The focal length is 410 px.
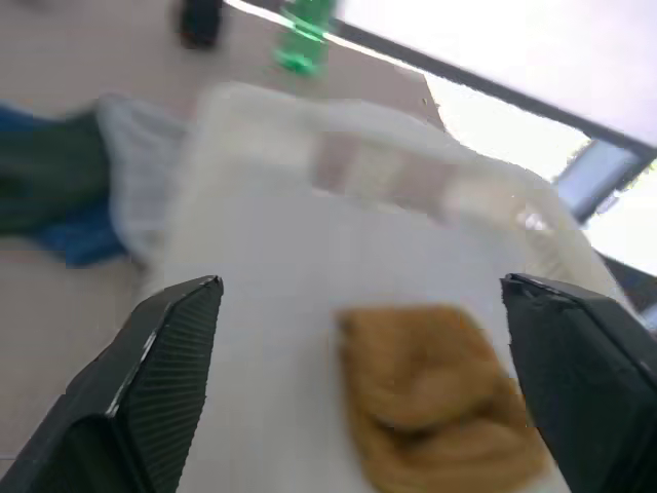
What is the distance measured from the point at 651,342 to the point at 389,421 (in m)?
0.134

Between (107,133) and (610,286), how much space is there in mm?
363

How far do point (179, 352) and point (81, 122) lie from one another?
11.63 inches

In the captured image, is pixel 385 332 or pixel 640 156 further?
pixel 640 156

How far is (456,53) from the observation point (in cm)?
80.6

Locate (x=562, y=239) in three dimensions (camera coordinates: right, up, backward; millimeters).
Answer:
(170, 5, -284)

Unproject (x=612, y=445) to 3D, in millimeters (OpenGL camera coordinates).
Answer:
(45, -31, -62)

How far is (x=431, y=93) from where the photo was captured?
2.099 ft

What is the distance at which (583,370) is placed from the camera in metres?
0.067

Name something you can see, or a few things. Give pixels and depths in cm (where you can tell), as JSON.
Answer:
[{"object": "basket", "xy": [297, 236]}, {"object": "mustard sock", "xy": [431, 401], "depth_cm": 18.4}]

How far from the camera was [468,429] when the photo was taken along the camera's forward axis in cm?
18.6

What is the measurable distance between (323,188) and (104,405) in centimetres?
25.8

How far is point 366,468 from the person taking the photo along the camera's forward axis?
183 mm

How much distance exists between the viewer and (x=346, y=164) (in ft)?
0.972

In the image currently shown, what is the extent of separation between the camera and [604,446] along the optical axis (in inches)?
2.50

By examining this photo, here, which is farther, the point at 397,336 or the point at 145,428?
the point at 397,336

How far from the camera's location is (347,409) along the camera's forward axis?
0.664 feet

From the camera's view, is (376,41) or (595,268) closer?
(595,268)
